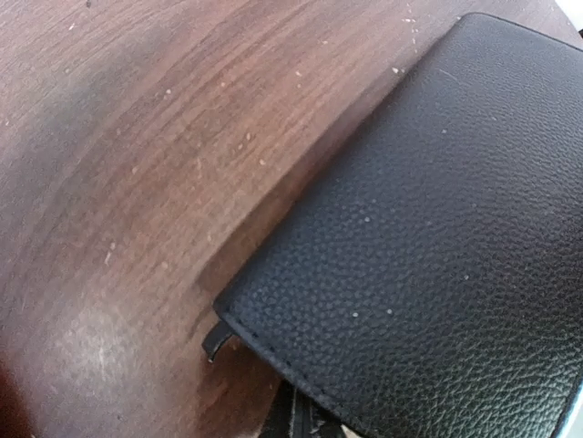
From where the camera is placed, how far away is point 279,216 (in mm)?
116

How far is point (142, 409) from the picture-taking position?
92 millimetres

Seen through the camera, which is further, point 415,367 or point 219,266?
point 219,266

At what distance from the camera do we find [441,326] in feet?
0.225

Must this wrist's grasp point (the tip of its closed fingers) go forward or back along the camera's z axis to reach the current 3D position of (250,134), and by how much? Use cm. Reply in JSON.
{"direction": "forward", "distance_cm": 2.3}

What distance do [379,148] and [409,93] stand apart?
1.32 inches

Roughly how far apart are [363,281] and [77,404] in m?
0.116

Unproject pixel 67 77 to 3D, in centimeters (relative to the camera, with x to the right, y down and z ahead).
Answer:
(-10.1, -6.6, 9.7)

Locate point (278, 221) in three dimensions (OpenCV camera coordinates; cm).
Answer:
(-0.8, -0.3, 11.6)

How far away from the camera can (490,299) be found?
0.068 metres

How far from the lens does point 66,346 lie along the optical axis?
87 mm

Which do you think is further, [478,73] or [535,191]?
[478,73]

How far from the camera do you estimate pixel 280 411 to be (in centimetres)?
7.0

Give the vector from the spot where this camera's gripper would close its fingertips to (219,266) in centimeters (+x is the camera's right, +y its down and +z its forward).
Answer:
(-3.0, -3.9, 1.4)

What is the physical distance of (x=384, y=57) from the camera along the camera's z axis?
0.141 meters

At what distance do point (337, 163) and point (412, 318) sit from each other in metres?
0.056

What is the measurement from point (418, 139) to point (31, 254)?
0.149 m

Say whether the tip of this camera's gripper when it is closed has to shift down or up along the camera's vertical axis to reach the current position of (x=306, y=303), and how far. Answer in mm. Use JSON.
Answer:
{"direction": "up", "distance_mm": 33}

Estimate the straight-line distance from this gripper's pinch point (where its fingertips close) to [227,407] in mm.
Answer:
33

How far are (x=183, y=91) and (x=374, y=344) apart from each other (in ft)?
0.374

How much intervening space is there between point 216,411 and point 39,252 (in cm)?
9.1

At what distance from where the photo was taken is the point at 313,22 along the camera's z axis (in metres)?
0.132

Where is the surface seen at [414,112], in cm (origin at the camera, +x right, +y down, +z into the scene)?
(4.3, -4.2, 10.2)

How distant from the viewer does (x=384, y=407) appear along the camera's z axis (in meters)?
0.064
